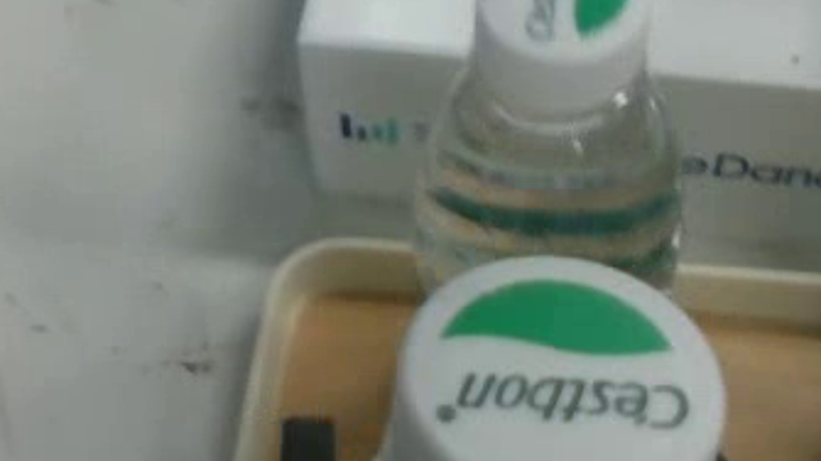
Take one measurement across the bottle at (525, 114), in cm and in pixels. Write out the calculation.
True size ≈ 4.5 cm
Opposite edges: (439, 114), (665, 114)
Apparent size = 665 − 439 = 226 px
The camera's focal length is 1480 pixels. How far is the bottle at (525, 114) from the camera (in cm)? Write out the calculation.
Depth = focal length × true size ÷ apparent size = 1480 × 4.5 ÷ 226 = 29.5 cm
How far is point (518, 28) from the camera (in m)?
0.271
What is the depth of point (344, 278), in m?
0.443
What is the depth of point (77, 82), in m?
0.509
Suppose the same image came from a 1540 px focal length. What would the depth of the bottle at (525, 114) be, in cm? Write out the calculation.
Depth = focal length × true size ÷ apparent size = 1540 × 4.5 ÷ 226 = 30.7 cm
